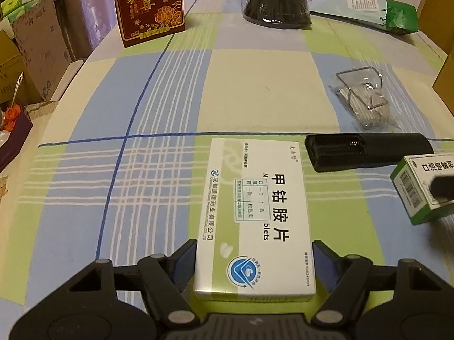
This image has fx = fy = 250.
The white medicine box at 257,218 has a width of 6.6 cm.
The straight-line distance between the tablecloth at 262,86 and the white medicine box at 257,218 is 18.3 cm.
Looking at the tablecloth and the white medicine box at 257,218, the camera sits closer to the white medicine box.
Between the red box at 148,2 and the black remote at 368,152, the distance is 36.3 cm.
